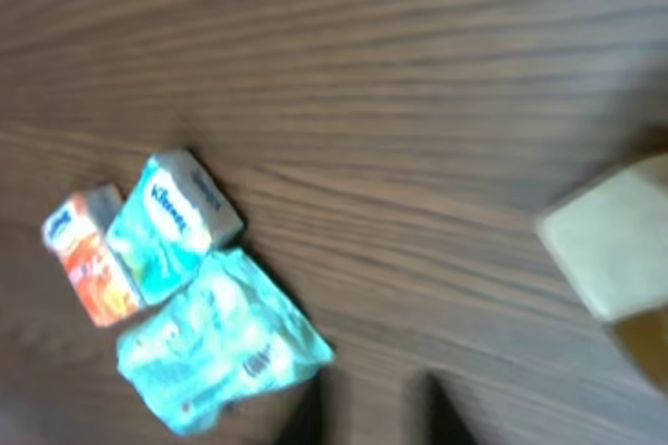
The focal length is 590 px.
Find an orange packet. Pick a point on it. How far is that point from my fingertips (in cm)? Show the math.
Where the fingertips would meet: pixel (389, 397), depth ≈ 9.5 cm
Orange packet: pixel (77, 221), depth ≈ 33.0 cm
Ahead = object depth - fingertip depth = 33.0 - 9.5 = 23.5 cm
Right of the fingertips ≈ -17.5 cm
Down from the fingertips ≈ -1.2 cm
Total distance = sqrt(ahead^2 + right^2 + down^2) = sqrt(23.5^2 + (-17.5)^2 + (-1.2)^2) = 29.3 cm
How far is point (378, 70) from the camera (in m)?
0.25
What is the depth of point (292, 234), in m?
0.30
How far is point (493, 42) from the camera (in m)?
0.22
